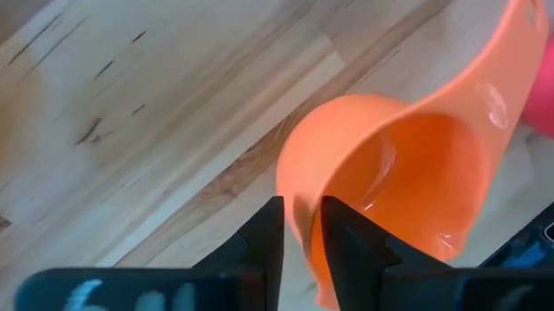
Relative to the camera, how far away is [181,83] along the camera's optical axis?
0.12 m

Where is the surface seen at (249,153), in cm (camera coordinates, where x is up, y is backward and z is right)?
(0.1, -14.1, -1.3)

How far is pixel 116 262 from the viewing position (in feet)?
0.46

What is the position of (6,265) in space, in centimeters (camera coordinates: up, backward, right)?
(-4.8, -12.5, -11.7)

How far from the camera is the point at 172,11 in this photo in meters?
0.11

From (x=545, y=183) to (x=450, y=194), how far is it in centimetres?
17.8

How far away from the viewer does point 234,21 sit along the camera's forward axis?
11.7 cm

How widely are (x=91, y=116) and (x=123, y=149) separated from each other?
0.02 metres

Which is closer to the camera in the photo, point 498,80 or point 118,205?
point 498,80

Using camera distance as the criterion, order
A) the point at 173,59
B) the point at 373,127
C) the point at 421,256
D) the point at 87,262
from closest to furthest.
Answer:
the point at 421,256, the point at 373,127, the point at 173,59, the point at 87,262

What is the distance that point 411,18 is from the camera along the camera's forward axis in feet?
0.46

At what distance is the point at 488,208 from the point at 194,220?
21.9 centimetres

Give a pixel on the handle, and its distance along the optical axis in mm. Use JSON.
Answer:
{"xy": [515, 41], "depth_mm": 103}

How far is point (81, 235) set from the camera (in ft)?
0.43

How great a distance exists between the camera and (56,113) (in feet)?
0.36

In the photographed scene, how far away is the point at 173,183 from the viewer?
0.441ft

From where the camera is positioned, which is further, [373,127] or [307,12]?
[307,12]

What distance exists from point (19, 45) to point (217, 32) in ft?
0.22
